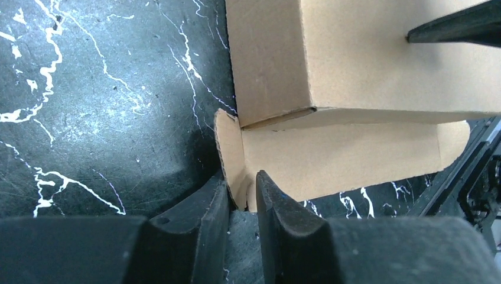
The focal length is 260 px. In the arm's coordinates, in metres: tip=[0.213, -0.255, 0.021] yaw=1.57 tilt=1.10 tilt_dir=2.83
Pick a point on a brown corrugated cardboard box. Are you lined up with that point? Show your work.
Brown corrugated cardboard box: pixel (331, 73)
Spot straight below the gripper: (241, 174)
Gap right in the picture ≈ 0.013 m
Gap up in the picture ≈ 0.044 m
Picture right, in the arm's axes = (cos(yaw), sin(yaw)) = (cos(1.57), sin(1.57)) = (0.001, 1.000)
Picture up, in the arm's axes = (-sin(yaw), cos(yaw)) = (-1.000, 0.001)
Move = gap right × picture right + gap up × picture up = 0.013 × (0.001, 1.000) + 0.044 × (-1.000, 0.001) = (-0.044, 0.013) m
Target = tip + move = (0.213, -0.255) + (-0.044, 0.013) = (0.169, -0.242) m
Distance to move = √((-0.044)² + 0.013²) = 0.046 m
Lined up (within 0.02 m)? 0.046 ≥ 0.02, so no
